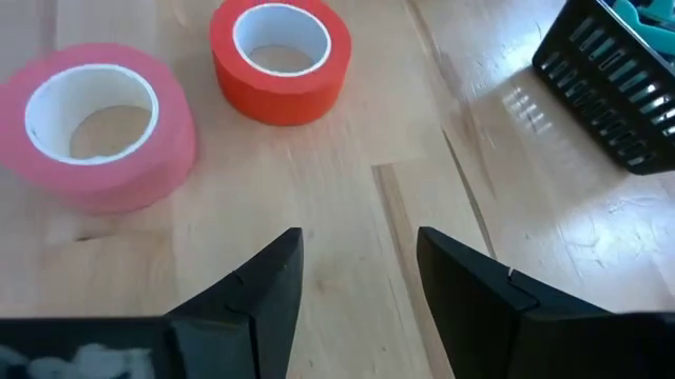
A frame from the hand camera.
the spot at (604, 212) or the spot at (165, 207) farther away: spot at (604, 212)
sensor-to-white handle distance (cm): Not visible.
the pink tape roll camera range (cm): 14.4
